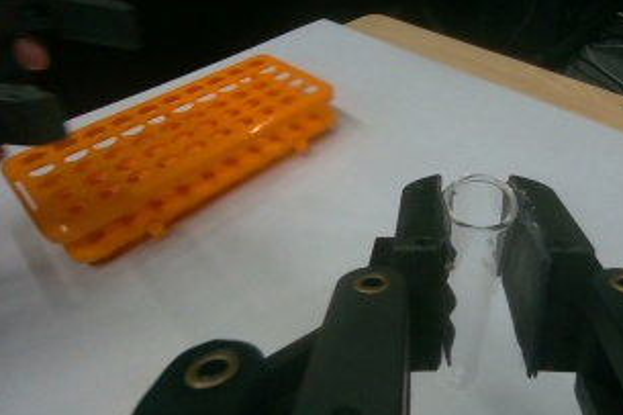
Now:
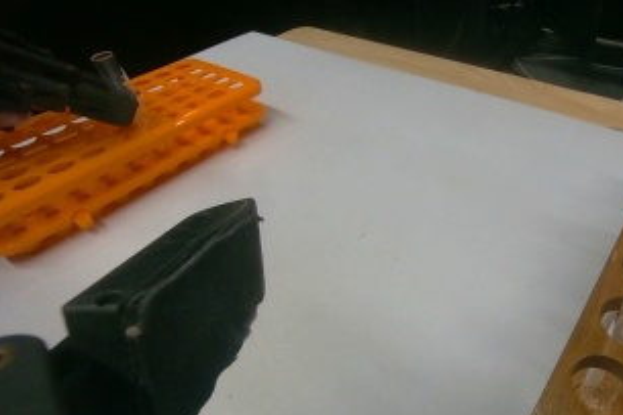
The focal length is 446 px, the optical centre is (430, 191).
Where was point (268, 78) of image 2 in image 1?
[338, 75]
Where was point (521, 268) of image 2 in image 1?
hidden
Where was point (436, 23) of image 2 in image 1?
[505, 4]
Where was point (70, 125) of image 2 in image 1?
[147, 126]
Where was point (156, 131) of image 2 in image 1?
[230, 139]
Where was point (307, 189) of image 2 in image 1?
[376, 212]
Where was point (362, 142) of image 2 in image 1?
[435, 160]
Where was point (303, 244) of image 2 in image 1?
hidden
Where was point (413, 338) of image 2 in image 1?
[486, 410]
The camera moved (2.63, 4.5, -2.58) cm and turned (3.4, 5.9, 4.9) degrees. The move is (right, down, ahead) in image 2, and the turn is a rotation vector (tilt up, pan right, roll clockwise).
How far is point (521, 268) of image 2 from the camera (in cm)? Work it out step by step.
In image 1: hidden, so can't triangulate
Depth by eye ~ 29.8 cm
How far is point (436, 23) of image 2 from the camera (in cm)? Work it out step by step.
In image 1: (505, 4)
Lens distortion: small
Without the rotation = (505, 4) rotated by (-3.4, -5.9, -4.9) degrees = (443, 33)
Disparity in y = 33 - 23 = 10 px
Pixels from centre = 33 - 191 = -158 px
Depth = (focal length * move down - pixels from centre * move ahead) / disparity = (446 * 4.5 - (-158) * (-2.58)) / 10 = (2007 - 407.64) / 10 = 1599.36 / 10 = 159.9 cm
